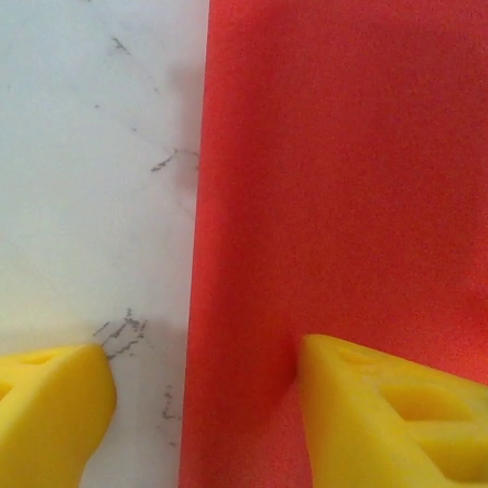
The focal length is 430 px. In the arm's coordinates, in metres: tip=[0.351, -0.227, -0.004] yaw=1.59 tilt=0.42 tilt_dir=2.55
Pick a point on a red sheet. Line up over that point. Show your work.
Red sheet: at (371, 195)
Where the gripper would land: (194, 356)
Gap right in the image: about 0.035 m
Gap up in the image: about 0.035 m
Image right, in the arm's axes = (cos(yaw), sin(yaw)) = (cos(1.59), sin(1.59)) = (-0.019, 1.000)
Image up, in the arm's axes = (-sin(yaw), cos(yaw)) = (-1.000, -0.019)
Move = gap right * image right + gap up * image up = 0.035 * (-0.019, 1.000) + 0.035 * (-1.000, -0.019) = (-0.036, 0.034) m
Target = tip + move = (0.351, -0.227) + (-0.036, 0.034) = (0.315, -0.193) m
Length of the move = sqrt((-0.036)^2 + 0.034^2) = 0.050 m
Lined up before moving (within 0.02 m)? 0.050 >= 0.02, so no
